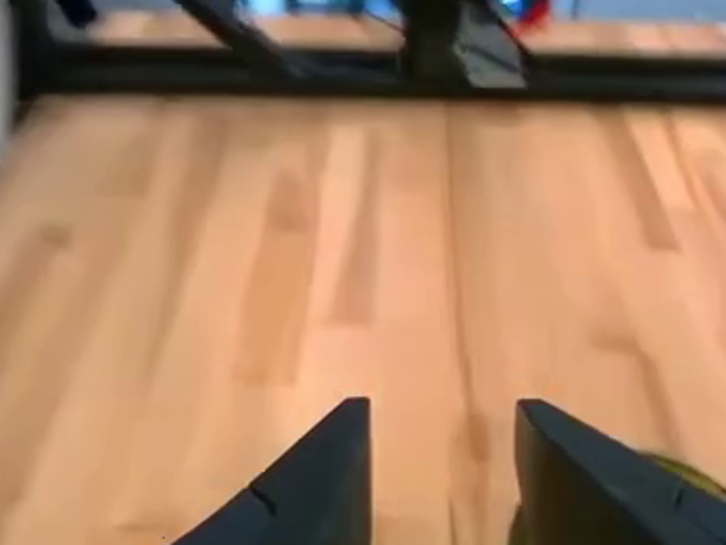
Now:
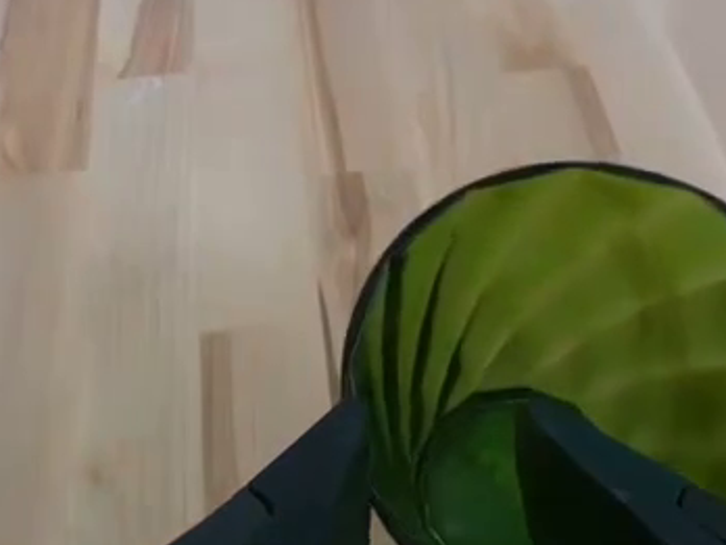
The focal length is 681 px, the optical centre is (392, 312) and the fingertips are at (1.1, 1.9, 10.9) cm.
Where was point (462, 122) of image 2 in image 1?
[559, 385]
